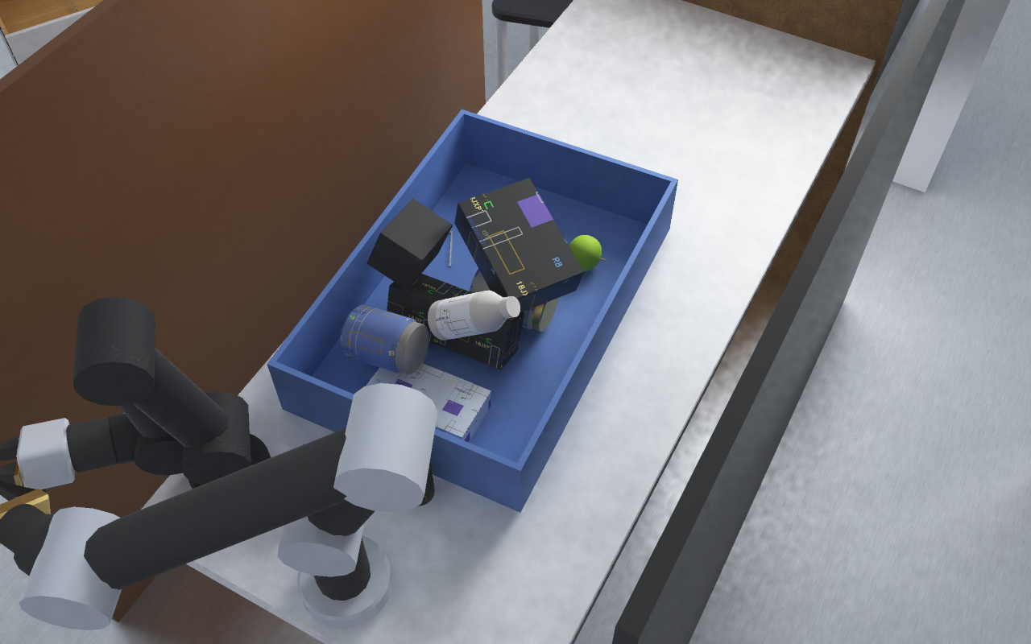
Estimate how far the box at column 518, row 245 lies from the spot at column 151, row 247 in the physical scene.
They're about 65 cm apart.

How far back from the lens is the jar at column 384, row 340?
Roughly 149 cm from the viewpoint.

How much distance separates the camera from the spot at column 59, row 588?
Roughly 106 cm from the viewpoint.

Between the bottle at column 470, row 314 and the jar at column 384, row 340, what's the distance?
Straight line: 14 cm.

Estimate how far from the lens the bottle at column 470, row 314 is.
Roughly 145 cm from the viewpoint.

Is the box at column 518, row 245 nearer than 80 cm to the camera or not? True or false?
false

